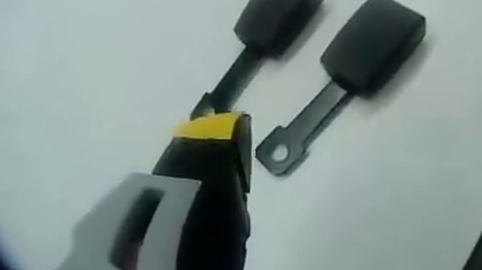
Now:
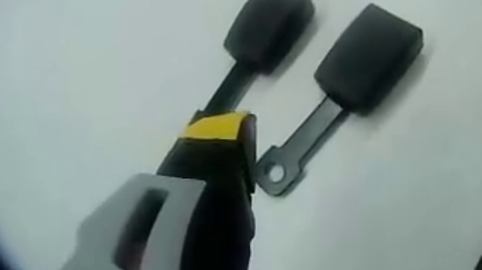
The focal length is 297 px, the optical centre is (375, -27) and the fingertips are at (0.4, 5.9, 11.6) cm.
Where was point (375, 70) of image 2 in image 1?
[379, 56]
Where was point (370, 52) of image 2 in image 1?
[374, 39]
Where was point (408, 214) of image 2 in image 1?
[408, 197]
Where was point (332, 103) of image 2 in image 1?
[337, 86]
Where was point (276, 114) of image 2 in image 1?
[282, 96]
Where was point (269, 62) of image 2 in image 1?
[277, 47]
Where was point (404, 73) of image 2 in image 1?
[407, 59]
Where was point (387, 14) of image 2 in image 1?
[392, 3]
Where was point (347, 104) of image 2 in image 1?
[352, 88]
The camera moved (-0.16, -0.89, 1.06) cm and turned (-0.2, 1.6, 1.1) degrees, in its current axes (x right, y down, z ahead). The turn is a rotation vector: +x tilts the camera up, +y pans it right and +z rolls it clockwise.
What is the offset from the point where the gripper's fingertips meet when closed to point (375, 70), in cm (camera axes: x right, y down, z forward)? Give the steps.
Same point in image 1: (379, 56)
Lens distortion: too large to triangulate
Estimated depth ~ 19.4 cm
Right of the camera ~ 0.0 cm
Down from the camera ~ 6.6 cm
Offset = (right, down, depth) - fingertips = (0.0, 6.6, 19.4) - (0.4, 5.9, 11.6) = (-0.4, 0.7, 7.8) cm
If I closed now, would that point be between the fingertips? no
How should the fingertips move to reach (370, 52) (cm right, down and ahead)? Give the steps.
Same point in image 1: (374, 39)
Lens distortion: too large to triangulate
Estimated depth ~ 20.3 cm
Right of the camera = (x - centre x) * depth / focal length = (370 - 375) * 20.3 / 297 = -0.3 cm
Down from the camera = (y - centre y) * depth / focal length = (52 - (-27)) * 20.3 / 297 = 5.4 cm
Offset = (right, down, depth) - fingertips = (-0.3, 5.4, 20.3) - (0.4, 5.9, 11.6) = (-0.7, -0.5, 8.7) cm
If I closed now, would that point be between the fingertips? no
